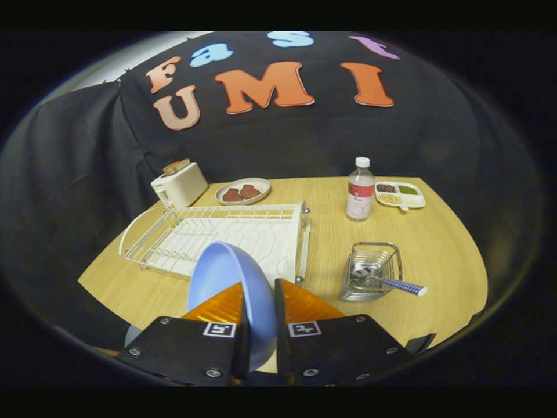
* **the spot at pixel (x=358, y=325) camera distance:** 67 millimeters
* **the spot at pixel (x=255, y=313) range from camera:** 95 millimeters
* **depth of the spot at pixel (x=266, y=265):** 373 millimeters
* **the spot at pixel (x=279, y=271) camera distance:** 349 millimeters
